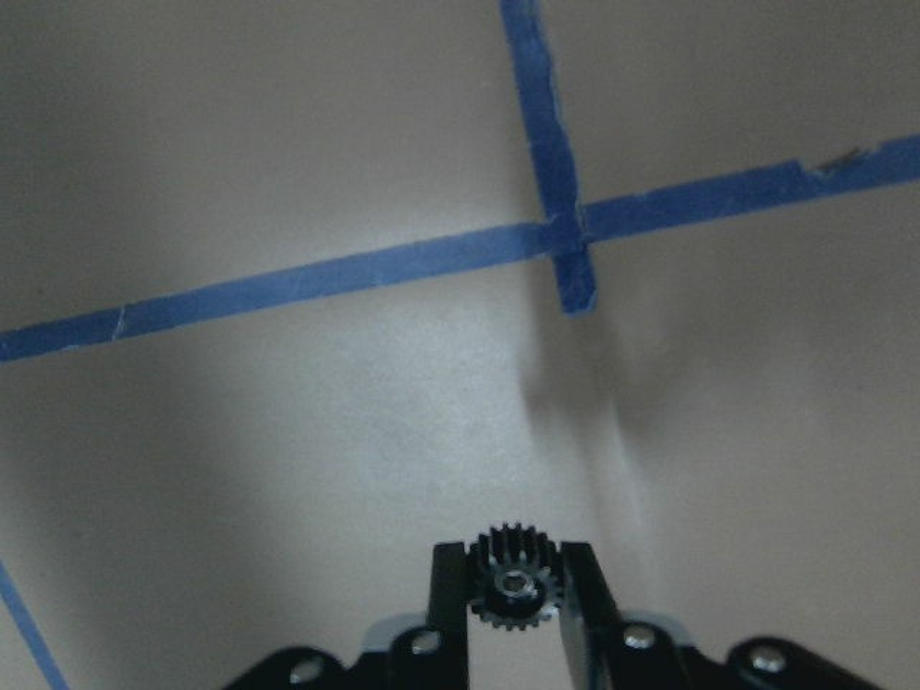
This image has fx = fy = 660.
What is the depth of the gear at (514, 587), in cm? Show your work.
Actual span ≈ 2.3 cm
Edge pixels: (513, 528), (516, 627)
Span in pixels = √((516 − 513)² + (627 − 528)²) = 99 px
Distance from the camera = focal length × actual span / span in pixels = 660 × 2.3 / 99 = 15.3 cm
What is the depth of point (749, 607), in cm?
19.6
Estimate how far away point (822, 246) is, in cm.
15.8
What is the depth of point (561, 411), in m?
0.186
